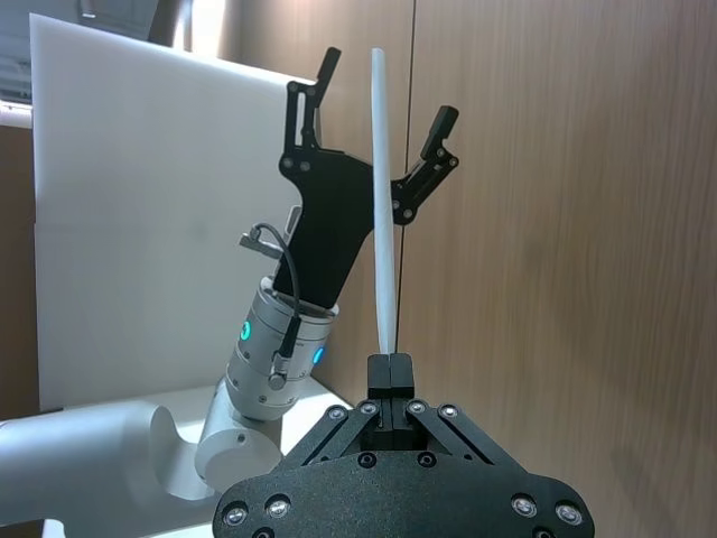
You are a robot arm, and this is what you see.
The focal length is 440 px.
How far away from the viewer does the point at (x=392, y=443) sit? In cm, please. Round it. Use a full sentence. The point at (x=392, y=443) appears at a camera distance of 14 centimeters.
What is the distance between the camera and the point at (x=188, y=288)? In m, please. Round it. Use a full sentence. Seen from the camera, the point at (x=188, y=288) lies at a depth of 0.94 meters.
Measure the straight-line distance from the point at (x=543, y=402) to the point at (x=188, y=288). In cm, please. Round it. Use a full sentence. The segment joining the point at (x=543, y=402) and the point at (x=188, y=288) has a length of 73 centimeters.
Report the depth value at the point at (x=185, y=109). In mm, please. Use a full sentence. In this image, the depth of the point at (x=185, y=109) is roughly 888 millimeters.
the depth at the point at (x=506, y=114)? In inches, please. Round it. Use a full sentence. The camera is separated from the point at (x=506, y=114) by 22 inches.
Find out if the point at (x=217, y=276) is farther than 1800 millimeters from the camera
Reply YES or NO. NO.
